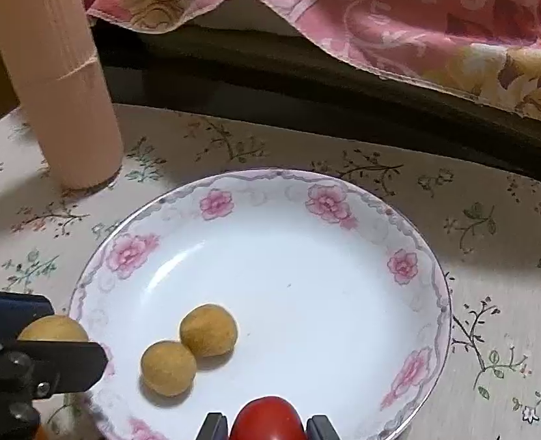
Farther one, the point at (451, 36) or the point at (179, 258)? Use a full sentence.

Of the two, the point at (451, 36) and the point at (179, 258), the farther is the point at (179, 258).

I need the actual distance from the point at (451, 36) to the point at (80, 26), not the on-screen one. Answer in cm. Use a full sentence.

The distance from the point at (451, 36) to the point at (80, 26) is 20.9 cm.

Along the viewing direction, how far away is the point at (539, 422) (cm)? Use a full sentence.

The picture puts the point at (539, 422) at a depth of 19.4 cm.

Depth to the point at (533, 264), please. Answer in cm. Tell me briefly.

The point at (533, 264) is at a depth of 26.1 cm.

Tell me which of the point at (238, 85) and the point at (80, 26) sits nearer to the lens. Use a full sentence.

The point at (238, 85) and the point at (80, 26) differ in depth, and the closer of them is the point at (80, 26).

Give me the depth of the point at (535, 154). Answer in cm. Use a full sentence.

The distance between the lens and the point at (535, 154) is 25.5 cm.

